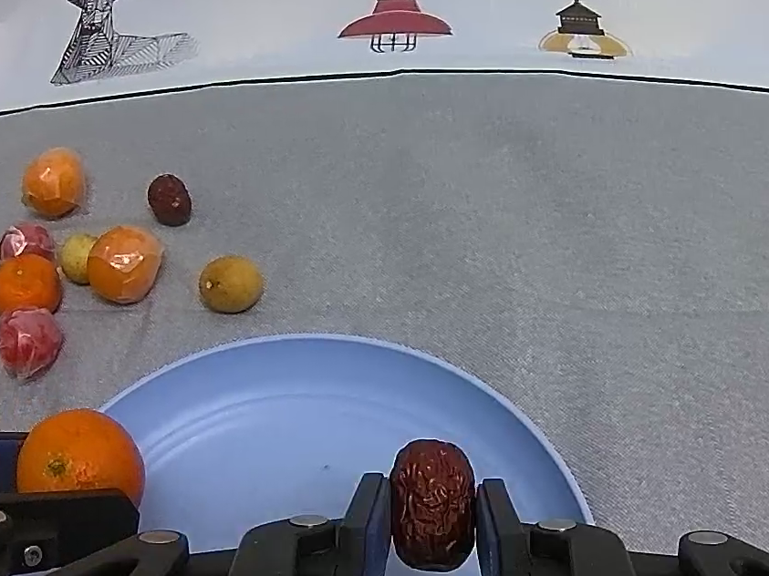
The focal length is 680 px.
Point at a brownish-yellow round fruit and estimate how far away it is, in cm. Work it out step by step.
Pixel: (230, 284)
Opposite edges: (230, 255), (230, 313)
Size in the image = 313 − 255 = 58 px
Physical size ≈ 2.6 cm
Depth = focal length × physical size ÷ size in the image = 680 × 2.6 ÷ 58 = 30.5 cm
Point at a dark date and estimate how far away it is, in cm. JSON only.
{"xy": [432, 481], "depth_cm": 13.9}
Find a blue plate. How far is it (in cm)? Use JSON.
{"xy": [250, 432], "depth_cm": 25.3}
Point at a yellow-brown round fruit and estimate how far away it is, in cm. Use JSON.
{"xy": [77, 247], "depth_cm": 31.1}
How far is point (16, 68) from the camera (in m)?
0.470
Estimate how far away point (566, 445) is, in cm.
25.0
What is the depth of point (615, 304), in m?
0.297
